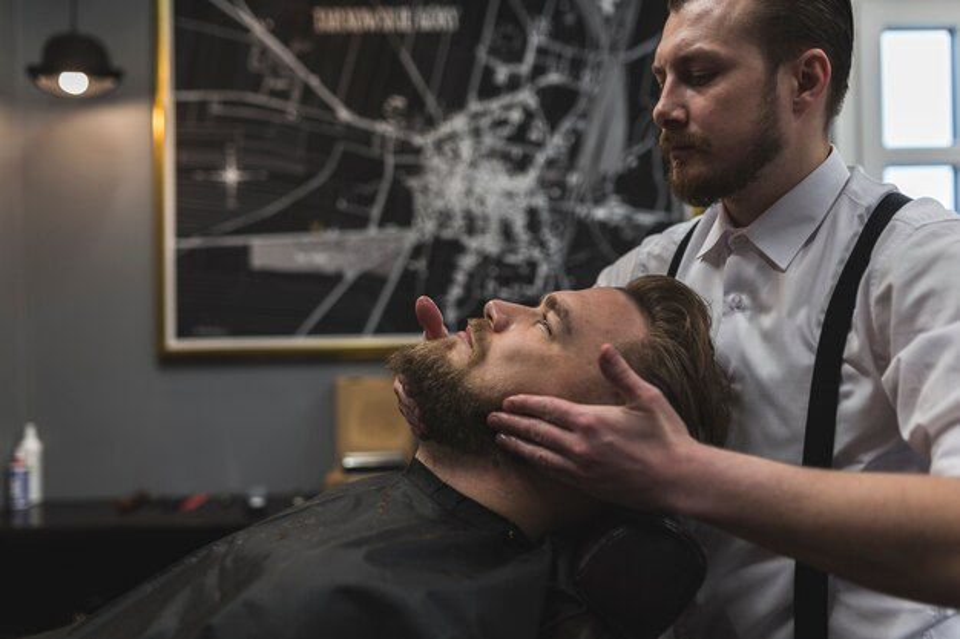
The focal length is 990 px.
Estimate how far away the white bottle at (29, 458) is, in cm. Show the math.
Edge pixels: (30, 422), (29, 506)
Real size ≈ 28.5 cm
Size in pixels = √((30 − 29)² + (506 − 422)²) = 84 px
Distance = focal length × real size ÷ size in pixels = 990 × 28.5 ÷ 84 = 335.9 cm
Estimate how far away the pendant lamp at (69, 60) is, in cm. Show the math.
Edge pixels: (26, 70), (122, 70)
Real size ≈ 31.4 cm
Size in pixels = 122 − 26 = 96 px
Distance = focal length × real size ÷ size in pixels = 990 × 31.4 ÷ 96 = 323.8 cm
